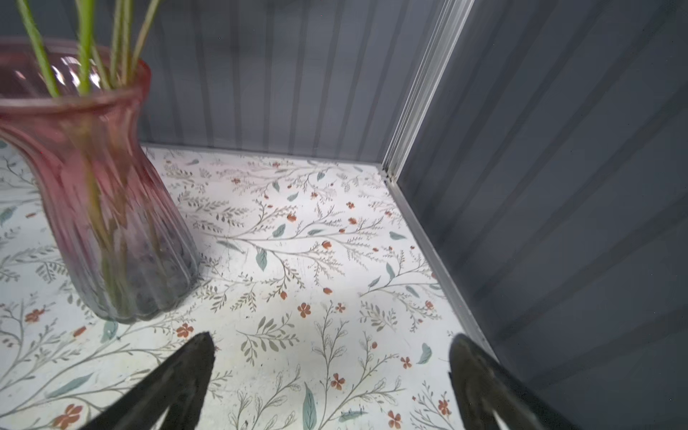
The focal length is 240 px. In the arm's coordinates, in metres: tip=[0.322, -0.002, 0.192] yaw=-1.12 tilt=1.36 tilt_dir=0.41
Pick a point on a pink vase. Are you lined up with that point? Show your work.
Pink vase: pixel (104, 208)
Where the gripper would land, going straight down: below the image
Offset right in the image ≈ -0.156 m
Offset up in the image ≈ 0.094 m
Image right, in the arm's axes = (cos(yaw), sin(yaw)) = (cos(-1.12), sin(-1.12)) = (0.436, -0.900)
Image up, in the arm's axes = (-sin(yaw), cos(yaw)) = (0.900, 0.436)
Move = offset right * image right + offset up * image up = -0.156 * (0.436, -0.900) + 0.094 * (0.900, 0.436) = (0.017, 0.181) m
Goal = tip + move = (0.322, -0.002) + (0.017, 0.181) = (0.339, 0.179) m
Length of the move = sqrt(0.017^2 + 0.181^2) = 0.182 m
Lined up (within 0.02 m)? 0.182 >= 0.02, so no
